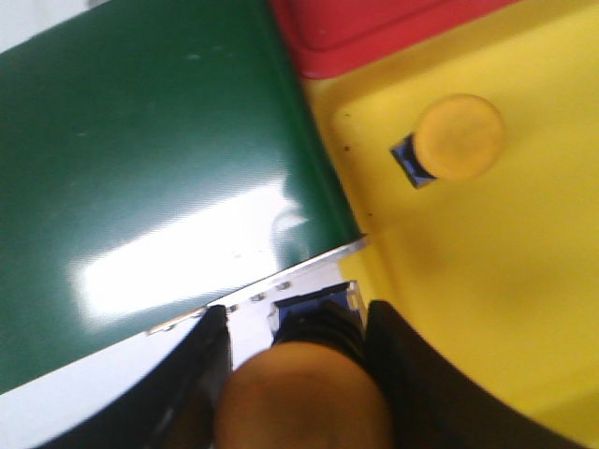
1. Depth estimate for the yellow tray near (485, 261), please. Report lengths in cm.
27.5 centimeters
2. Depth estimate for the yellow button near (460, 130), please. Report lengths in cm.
20.0 centimeters
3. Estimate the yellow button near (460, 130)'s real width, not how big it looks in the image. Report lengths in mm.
38 millimeters
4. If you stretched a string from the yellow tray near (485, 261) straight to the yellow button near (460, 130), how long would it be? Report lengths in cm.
10.7 centimeters
